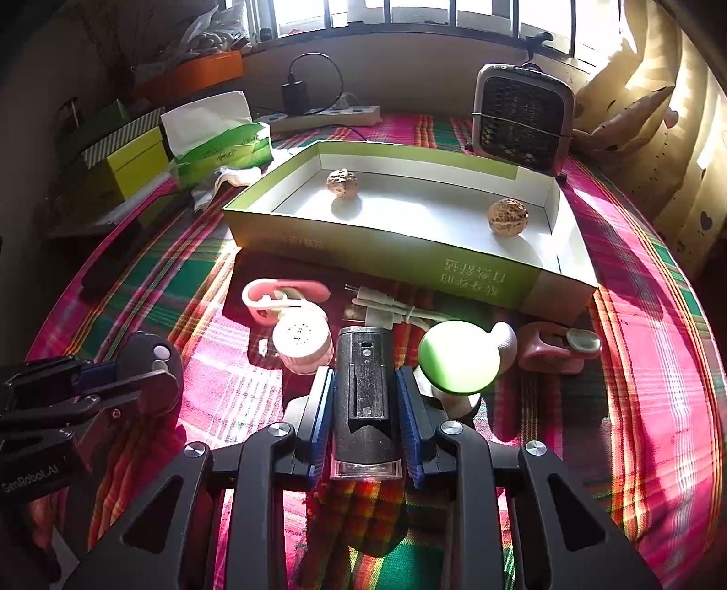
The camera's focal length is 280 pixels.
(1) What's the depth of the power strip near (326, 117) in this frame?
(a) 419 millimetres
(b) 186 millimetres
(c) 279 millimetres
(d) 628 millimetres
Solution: a
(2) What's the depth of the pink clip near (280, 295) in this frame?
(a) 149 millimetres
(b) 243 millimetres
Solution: a
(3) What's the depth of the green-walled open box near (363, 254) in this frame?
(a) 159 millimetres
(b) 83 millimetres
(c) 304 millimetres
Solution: a
